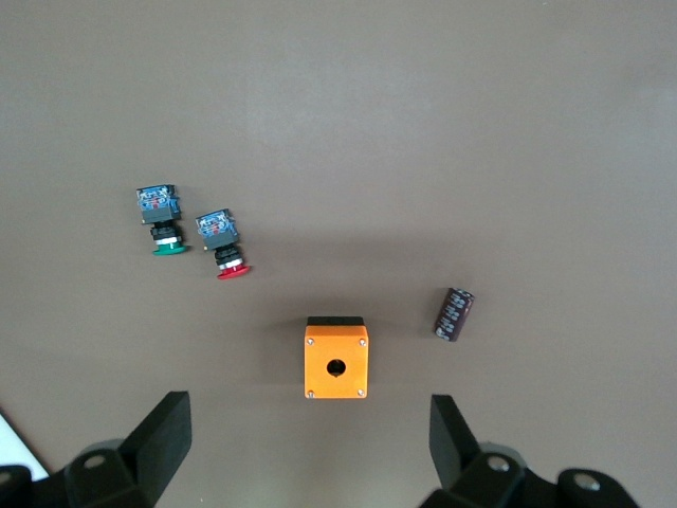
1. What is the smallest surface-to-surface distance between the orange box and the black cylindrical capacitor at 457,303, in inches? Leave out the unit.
3.6
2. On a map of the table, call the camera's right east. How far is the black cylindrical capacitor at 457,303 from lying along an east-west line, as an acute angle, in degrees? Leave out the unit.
70
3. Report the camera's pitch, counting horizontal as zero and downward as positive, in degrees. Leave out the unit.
77
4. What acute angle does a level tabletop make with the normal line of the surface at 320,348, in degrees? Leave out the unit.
87
